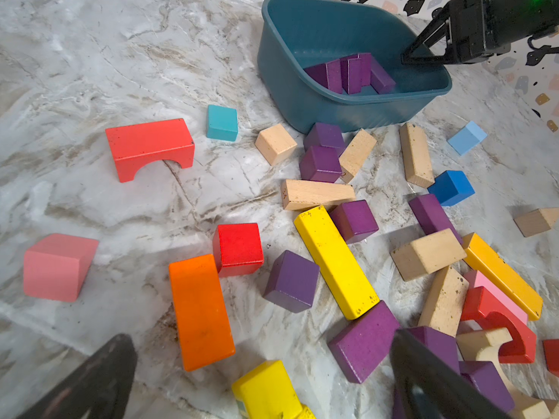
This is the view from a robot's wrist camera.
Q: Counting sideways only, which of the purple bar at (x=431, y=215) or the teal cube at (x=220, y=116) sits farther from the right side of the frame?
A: the teal cube
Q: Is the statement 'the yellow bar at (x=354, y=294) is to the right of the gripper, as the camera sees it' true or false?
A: true
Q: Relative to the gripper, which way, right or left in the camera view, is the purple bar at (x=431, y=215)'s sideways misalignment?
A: right
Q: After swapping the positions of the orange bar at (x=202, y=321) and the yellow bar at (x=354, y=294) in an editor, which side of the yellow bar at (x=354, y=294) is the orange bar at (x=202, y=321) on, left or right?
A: right
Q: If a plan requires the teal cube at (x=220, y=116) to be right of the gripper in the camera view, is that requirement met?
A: no
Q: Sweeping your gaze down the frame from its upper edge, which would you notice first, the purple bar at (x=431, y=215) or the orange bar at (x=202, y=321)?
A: the purple bar
